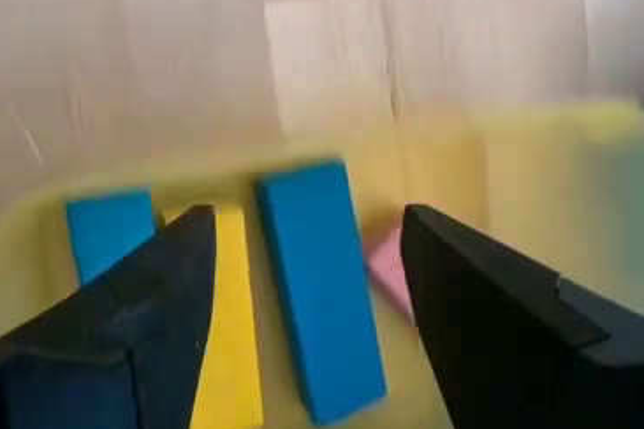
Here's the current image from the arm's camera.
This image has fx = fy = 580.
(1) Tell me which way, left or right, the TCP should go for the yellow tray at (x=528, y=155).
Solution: right
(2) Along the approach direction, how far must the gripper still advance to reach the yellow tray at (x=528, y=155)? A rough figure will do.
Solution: 12 cm
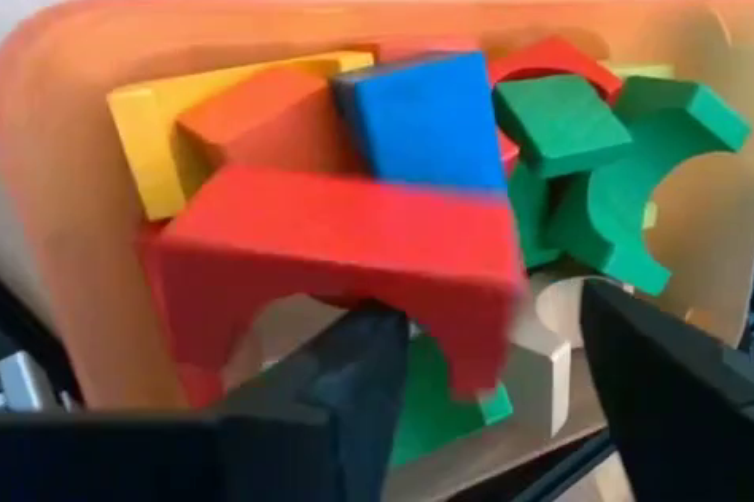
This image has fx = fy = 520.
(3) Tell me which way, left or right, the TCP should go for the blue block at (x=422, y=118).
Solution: left
